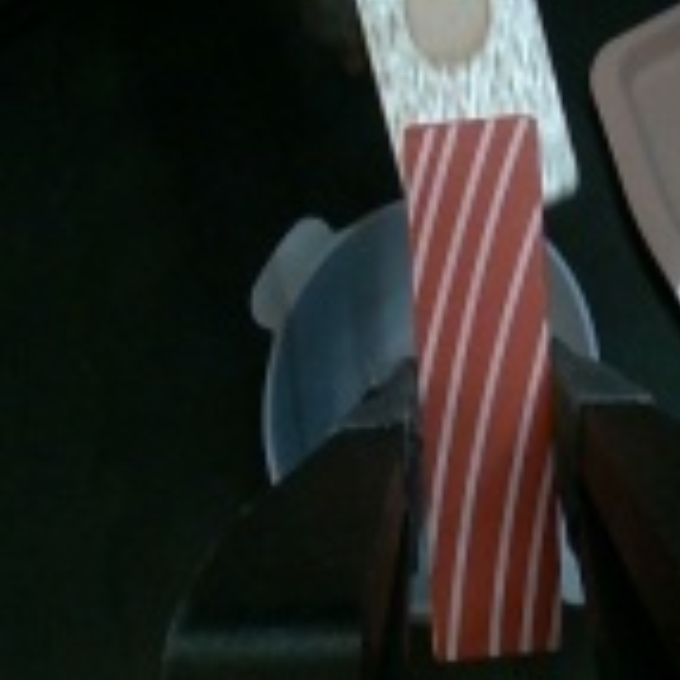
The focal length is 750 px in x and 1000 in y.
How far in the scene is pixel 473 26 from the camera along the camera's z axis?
0.139 m

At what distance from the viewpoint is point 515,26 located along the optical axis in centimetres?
13.7

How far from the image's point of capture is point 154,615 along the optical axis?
1.057 feet

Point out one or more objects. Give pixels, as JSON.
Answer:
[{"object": "salmon", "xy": [487, 363]}]

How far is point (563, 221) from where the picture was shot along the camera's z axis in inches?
13.07
